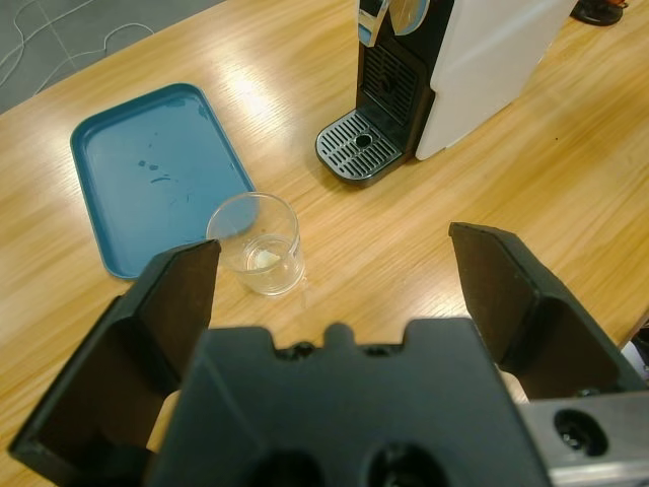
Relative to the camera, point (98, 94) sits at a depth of 0.400 meters.
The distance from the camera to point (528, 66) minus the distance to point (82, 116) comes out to -0.058 meters.
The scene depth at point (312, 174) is 0.355 meters.
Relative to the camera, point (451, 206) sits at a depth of 0.339 meters.
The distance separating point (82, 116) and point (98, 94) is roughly 0.039 meters.
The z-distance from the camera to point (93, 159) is 0.361 meters.
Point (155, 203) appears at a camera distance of 0.340 meters.
